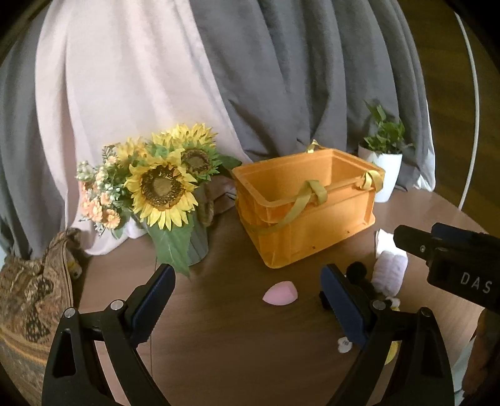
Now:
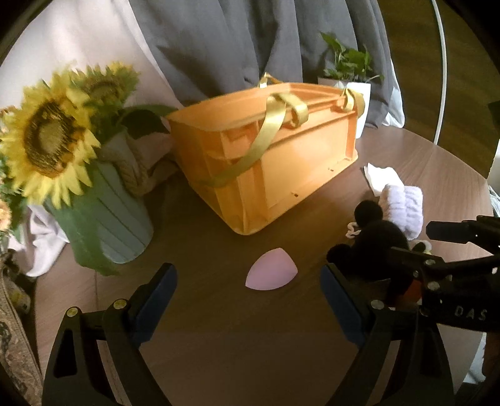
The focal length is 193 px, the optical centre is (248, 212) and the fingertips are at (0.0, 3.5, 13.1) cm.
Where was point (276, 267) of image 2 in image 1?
[284, 293]
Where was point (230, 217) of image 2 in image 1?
[264, 253]
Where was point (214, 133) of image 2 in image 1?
[263, 206]
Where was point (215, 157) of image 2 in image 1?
[261, 218]
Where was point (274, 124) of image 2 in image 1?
[302, 204]
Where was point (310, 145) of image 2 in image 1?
[331, 214]
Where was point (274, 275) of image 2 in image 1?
[282, 297]
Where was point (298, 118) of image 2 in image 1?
[319, 201]
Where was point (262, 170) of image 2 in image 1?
[290, 230]
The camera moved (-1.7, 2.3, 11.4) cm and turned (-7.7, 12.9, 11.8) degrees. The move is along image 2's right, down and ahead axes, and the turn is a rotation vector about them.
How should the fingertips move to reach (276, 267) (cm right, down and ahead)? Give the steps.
In image 1: (284, 293)
Lens distortion: too large to triangulate
Estimated depth ≈ 17.1 cm
Right of the camera = (x - centre x) * depth / focal length = (276 - 248) * 17.1 / 193 = 2.5 cm
Down from the camera = (y - centre y) * depth / focal length = (267 - 212) * 17.1 / 193 = 4.9 cm
From the fingertips = (right, down, depth) - fingertips = (2.5, 4.9, 17.1) - (0.0, 3.5, 13.1) = (2.5, 1.4, 4.0) cm
Between the fingers? no
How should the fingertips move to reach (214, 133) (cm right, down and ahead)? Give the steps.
In image 1: (263, 206)
Lens distortion: too large to triangulate
Estimated depth ≈ 15.0 cm
Right of the camera ≈ -2.8 cm
Down from the camera ≈ -6.7 cm
From the fingertips = (right, down, depth) - fingertips = (-2.8, -6.7, 15.0) - (0.0, 3.5, 13.1) = (-2.8, -10.2, 1.9) cm
Between the fingers? no
